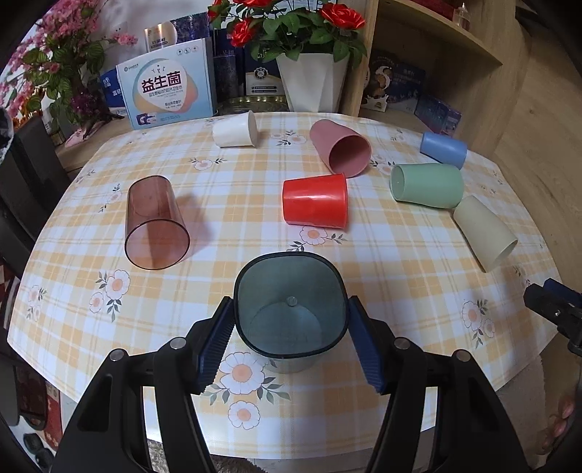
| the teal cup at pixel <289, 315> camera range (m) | 0.116 |
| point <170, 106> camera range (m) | 0.471 |
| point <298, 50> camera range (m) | 0.305 |
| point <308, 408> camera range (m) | 0.147 |
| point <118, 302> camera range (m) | 0.188 |
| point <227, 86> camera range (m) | 0.557 |
